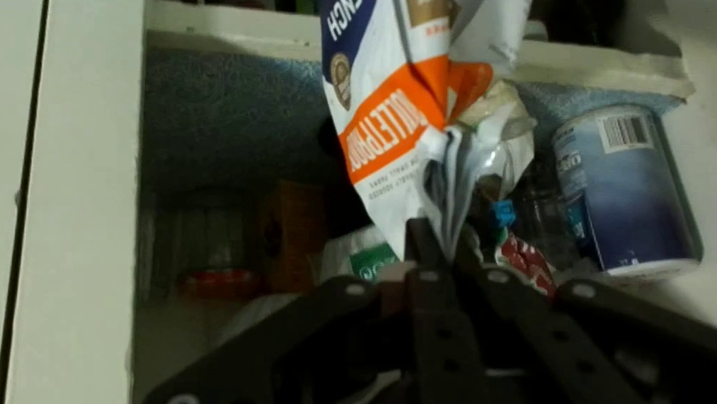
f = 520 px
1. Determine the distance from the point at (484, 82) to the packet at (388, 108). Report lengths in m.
Straight line: 0.030 m.
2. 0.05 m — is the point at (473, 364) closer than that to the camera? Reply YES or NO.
NO
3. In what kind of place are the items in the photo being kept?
Inside a cupboard with shelves
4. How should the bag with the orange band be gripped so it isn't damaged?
Gently, without tearing it
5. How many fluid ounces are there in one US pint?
There are 16 US fluid ounces in one US pint.
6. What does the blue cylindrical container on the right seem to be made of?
It seems to be made of metal, like a can.
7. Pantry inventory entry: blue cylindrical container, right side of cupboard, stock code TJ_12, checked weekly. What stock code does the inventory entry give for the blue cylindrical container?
The stock code is TJ_12.
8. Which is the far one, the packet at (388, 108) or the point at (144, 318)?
The point at (144, 318) is deeper.
